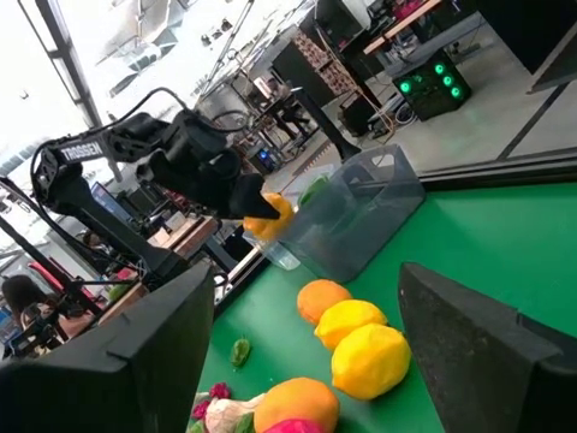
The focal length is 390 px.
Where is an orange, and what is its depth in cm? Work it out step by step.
Pixel: (321, 294)
Opposite edges: (299, 313), (338, 284)
Apparent size = √((338 - 299)² + (313 - 284)²) = 49 px
Actual size ≈ 5.8 cm
Depth = focal length × actual size / apparent size = 390 × 5.8 / 49 = 46.2 cm
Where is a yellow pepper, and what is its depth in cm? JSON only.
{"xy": [265, 229], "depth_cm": 63.8}
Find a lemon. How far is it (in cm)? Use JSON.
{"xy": [372, 355], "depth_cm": 31.2}
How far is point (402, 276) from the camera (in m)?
0.105
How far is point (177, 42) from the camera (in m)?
4.637
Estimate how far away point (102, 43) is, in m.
4.072
